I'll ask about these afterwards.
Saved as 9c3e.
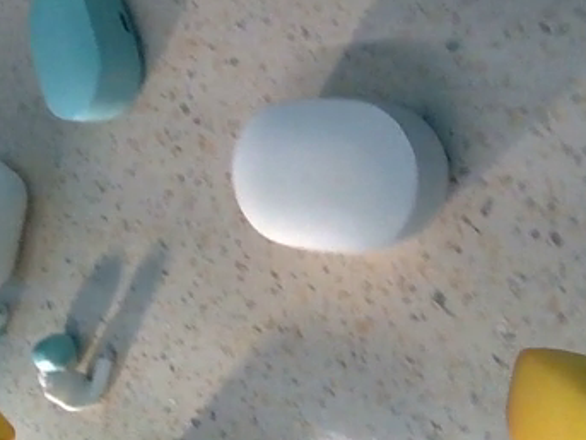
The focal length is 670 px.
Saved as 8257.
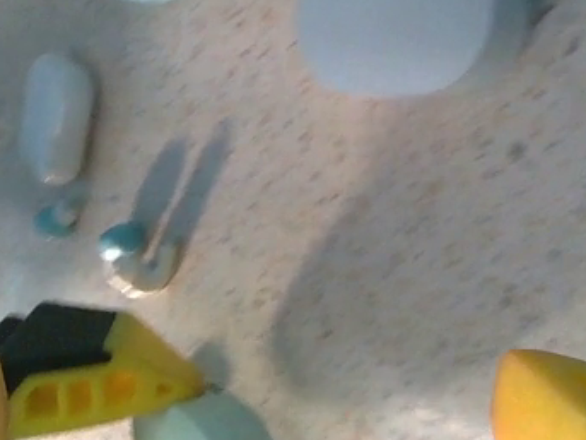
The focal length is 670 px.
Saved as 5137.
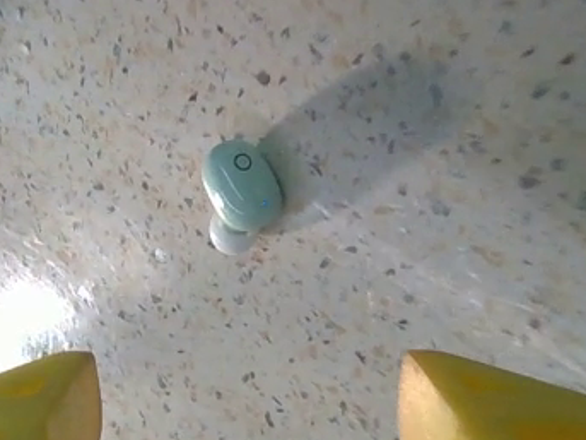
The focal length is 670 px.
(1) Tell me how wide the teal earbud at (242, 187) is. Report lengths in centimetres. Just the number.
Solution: 1.6
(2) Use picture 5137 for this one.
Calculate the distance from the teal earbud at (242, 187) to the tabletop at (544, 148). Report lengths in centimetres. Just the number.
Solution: 6.3
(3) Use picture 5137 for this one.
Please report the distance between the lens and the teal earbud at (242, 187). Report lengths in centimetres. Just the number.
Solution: 15.0
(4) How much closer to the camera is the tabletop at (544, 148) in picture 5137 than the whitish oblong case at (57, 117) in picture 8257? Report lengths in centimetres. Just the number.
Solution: 18.7
